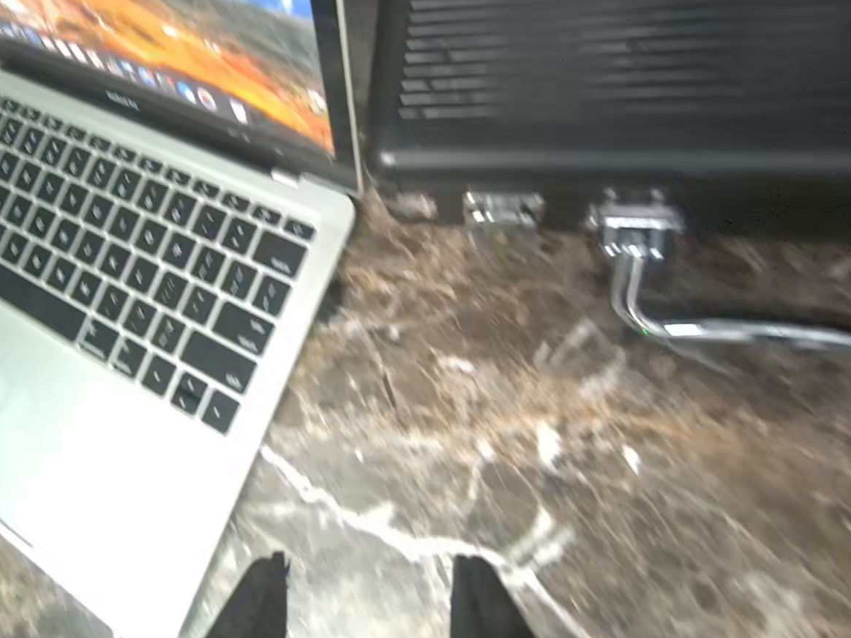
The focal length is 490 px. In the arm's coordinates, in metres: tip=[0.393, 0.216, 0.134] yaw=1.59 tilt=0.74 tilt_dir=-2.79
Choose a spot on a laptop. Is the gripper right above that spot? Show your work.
Laptop: at (63, 321)
Spot straight below the gripper: (444, 491)
Error right in the image ≈ -0.198 m
Error up in the image ≈ 0.072 m
Image right, in the arm's axes = (cos(yaw), sin(yaw)) = (cos(1.59), sin(1.59)) = (-0.019, 1.000)
Image up, in the arm's axes = (-sin(yaw), cos(yaw)) = (-1.000, -0.019)
Move = error right · image right + error up · image up = -0.198 · (-0.019, 1.000) + 0.072 · (-1.000, -0.019) = (-0.068, -0.199) m
Goal = tip + move = (0.393, 0.216) + (-0.068, -0.199) = (0.325, 0.017) m
Distance to move = √((-0.068)² + (-0.199)²) = 0.210 m
Lined up (within 0.02 m)? 0.210 ≥ 0.02, so no
